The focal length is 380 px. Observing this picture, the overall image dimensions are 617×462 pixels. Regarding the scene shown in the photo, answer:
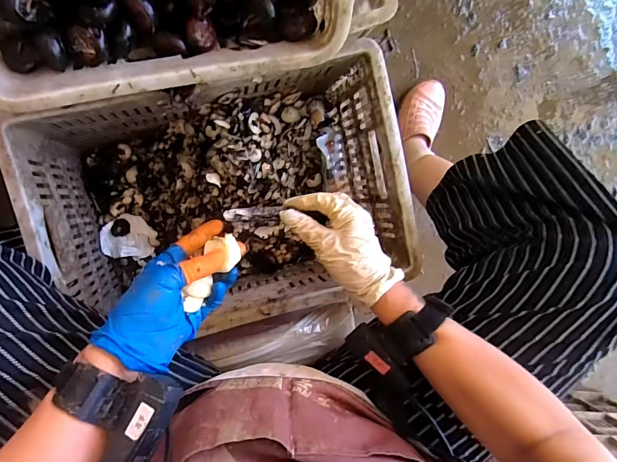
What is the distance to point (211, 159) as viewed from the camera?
547mm

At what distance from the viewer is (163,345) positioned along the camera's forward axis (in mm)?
313

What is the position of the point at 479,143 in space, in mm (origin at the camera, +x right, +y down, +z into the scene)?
(354, -183, 848)

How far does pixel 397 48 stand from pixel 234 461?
76.4 cm

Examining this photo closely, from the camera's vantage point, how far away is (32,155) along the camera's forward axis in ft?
1.464

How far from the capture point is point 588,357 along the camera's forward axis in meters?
0.391

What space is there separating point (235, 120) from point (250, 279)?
0.828 ft

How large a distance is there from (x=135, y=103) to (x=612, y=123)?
0.986m

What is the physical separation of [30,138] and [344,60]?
41.4 centimetres

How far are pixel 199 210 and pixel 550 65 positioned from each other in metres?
0.790

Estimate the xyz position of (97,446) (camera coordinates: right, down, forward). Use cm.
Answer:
(-15.7, 16.0, 26.9)

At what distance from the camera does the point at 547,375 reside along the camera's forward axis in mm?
391

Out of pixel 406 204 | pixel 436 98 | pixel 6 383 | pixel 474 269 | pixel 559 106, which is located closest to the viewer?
pixel 6 383

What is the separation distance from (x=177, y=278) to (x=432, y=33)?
74.2cm

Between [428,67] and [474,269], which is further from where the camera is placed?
[428,67]

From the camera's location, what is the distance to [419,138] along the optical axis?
0.711 metres

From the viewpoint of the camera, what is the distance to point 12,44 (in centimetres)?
33.9

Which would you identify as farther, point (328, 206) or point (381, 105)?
point (381, 105)

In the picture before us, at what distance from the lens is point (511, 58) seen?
33.00 inches

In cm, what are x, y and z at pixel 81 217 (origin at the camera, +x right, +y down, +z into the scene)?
(-35.0, -2.1, 55.4)

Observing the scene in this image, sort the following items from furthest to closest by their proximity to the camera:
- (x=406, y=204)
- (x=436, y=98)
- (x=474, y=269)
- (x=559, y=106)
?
(x=559, y=106)
(x=436, y=98)
(x=406, y=204)
(x=474, y=269)

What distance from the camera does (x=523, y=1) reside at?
0.846 meters

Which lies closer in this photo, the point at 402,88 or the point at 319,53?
the point at 319,53
